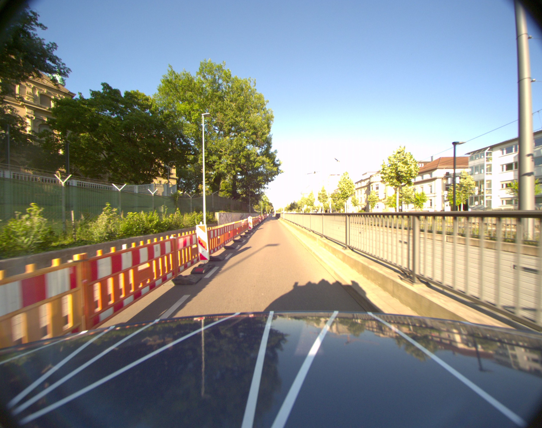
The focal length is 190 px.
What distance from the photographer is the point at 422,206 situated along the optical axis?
46071 millimetres

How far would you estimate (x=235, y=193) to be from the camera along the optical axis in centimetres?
4377

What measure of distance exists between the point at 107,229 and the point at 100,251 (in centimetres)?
141

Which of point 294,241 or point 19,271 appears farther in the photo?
point 294,241

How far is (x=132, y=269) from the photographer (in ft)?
10.3

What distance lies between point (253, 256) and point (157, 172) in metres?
33.3

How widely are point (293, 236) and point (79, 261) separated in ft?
33.4

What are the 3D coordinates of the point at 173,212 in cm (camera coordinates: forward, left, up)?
(1411, 731, 27)

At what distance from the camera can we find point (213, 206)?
21.6 m

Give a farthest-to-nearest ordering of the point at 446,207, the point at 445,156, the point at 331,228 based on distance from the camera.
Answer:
the point at 445,156, the point at 446,207, the point at 331,228

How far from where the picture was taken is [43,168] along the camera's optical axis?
17613 mm

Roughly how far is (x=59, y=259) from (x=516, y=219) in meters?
12.4

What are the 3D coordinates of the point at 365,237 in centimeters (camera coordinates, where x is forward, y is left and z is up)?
(406, -199, -46)

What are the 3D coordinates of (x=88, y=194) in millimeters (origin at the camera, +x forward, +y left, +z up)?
(8106, 7798, 911)

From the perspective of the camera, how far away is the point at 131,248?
6.80 m

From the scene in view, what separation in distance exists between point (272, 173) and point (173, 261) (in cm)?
2769

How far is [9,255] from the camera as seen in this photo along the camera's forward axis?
3.93m

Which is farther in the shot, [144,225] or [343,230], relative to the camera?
[144,225]

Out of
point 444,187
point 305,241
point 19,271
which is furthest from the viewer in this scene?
point 444,187

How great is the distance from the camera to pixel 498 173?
3482 cm

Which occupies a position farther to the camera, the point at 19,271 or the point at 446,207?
the point at 446,207

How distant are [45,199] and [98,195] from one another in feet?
6.28

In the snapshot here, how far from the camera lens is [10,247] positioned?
4240 mm
